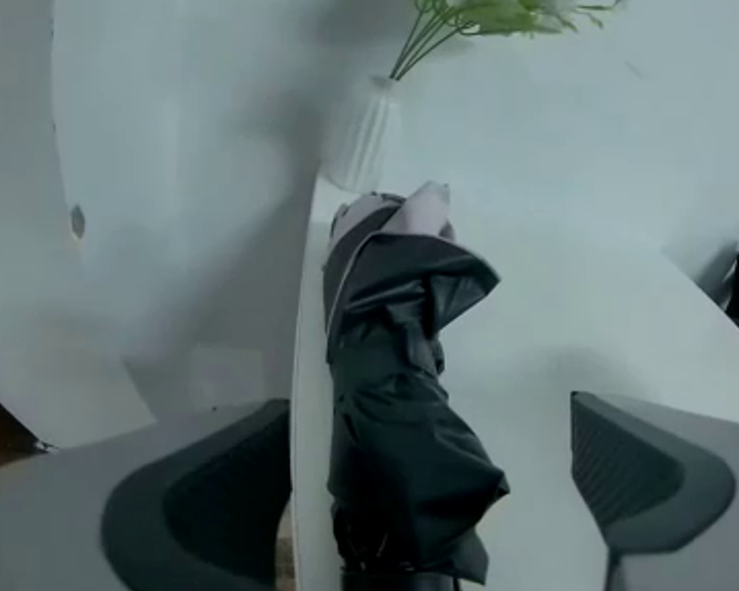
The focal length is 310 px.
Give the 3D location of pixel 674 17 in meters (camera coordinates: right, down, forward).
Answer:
(0.435, -0.403, 0.205)

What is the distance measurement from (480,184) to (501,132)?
3.14 inches

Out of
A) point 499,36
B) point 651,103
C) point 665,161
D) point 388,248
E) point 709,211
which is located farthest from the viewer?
point 709,211

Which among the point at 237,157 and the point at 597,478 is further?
the point at 237,157

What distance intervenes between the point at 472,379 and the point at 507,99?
347 mm

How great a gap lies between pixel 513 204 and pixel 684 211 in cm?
48.8

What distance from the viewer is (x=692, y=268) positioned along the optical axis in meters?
0.623

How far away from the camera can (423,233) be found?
5.63 inches

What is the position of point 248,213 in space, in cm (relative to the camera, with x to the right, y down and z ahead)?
(-16.8, -10.8, 41.2)

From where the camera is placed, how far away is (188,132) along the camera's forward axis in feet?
1.077

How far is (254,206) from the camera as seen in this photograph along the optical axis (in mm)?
406

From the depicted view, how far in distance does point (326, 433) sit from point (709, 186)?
88.6 cm

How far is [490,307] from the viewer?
24.7 cm

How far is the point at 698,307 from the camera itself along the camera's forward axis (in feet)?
1.243

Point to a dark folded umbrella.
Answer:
[400,445]

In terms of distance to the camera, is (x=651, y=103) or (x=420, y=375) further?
(x=651, y=103)

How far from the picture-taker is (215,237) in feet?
1.426

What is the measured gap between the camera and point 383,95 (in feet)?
0.857
